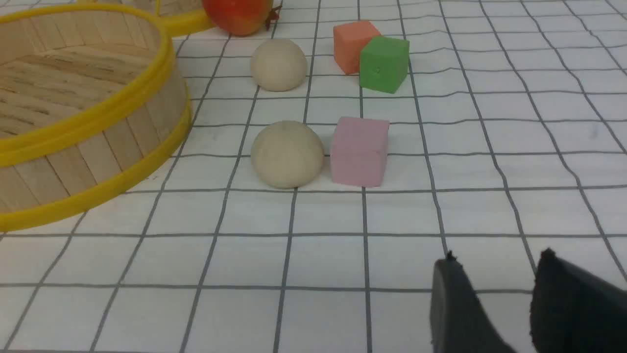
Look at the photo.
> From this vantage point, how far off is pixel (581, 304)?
0.088 m
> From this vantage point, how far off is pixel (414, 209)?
0.306 m
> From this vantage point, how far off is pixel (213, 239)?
0.298 m
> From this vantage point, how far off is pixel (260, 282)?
0.271 m
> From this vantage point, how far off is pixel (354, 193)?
0.321 m
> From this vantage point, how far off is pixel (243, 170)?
0.347 m
